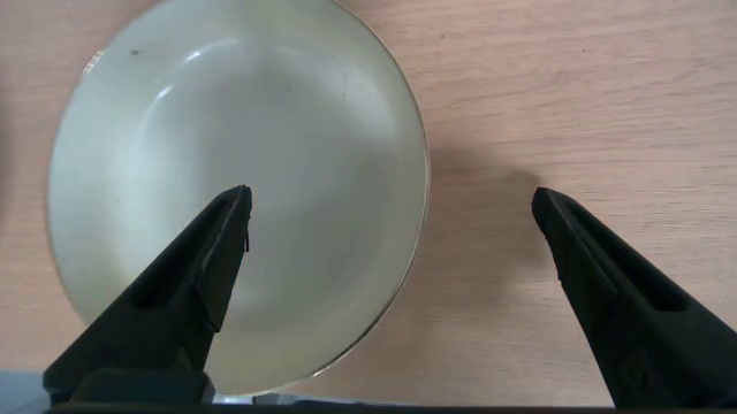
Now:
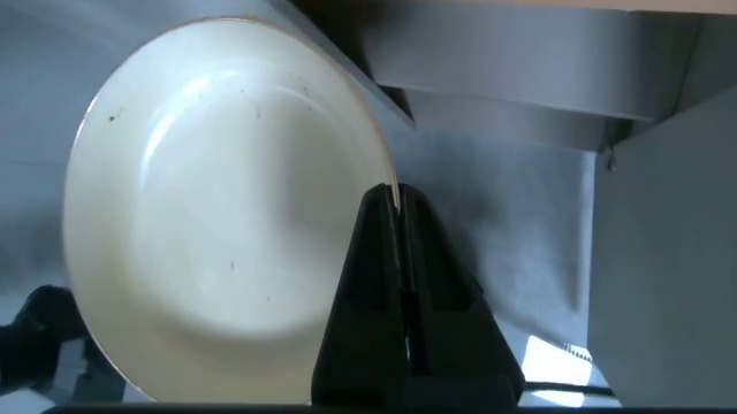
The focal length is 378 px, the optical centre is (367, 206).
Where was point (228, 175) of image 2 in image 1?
out of view
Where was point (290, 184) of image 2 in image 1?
out of view
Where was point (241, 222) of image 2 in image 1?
out of view
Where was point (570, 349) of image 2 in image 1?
out of view
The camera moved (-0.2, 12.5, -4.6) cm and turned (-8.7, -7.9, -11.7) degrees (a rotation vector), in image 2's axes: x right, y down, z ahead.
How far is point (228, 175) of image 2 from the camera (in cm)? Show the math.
In image 1: out of view, so can't triangulate
Depth ≈ 18.9 cm
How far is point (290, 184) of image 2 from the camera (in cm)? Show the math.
In image 1: out of view, so can't triangulate
Depth ≈ 18.1 cm
